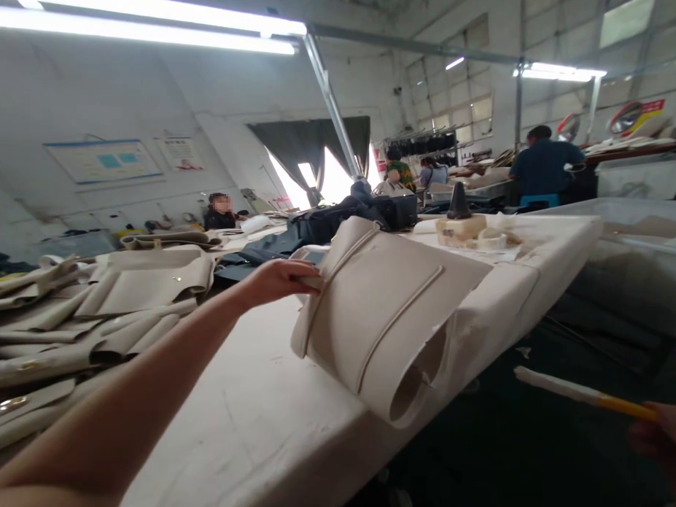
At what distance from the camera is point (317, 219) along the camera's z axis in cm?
106.5

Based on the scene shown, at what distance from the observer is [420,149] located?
6.783m

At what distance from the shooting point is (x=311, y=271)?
324 mm

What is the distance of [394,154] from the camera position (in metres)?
3.034

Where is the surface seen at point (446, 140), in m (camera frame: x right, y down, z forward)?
(3.797, -5.256, 7.790)

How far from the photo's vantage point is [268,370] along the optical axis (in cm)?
38.9

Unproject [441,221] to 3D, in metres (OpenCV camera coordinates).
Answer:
(0.333, -0.138, 0.718)

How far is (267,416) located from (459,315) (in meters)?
0.349

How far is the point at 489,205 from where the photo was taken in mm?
1239

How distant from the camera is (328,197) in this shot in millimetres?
7527

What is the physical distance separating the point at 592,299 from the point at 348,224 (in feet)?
3.491

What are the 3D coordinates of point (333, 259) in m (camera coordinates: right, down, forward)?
(-0.005, 0.011, 0.337)

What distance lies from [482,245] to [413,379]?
54.6 centimetres

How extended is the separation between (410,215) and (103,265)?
1.262m

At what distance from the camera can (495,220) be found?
0.759m

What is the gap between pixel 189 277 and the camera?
876 millimetres
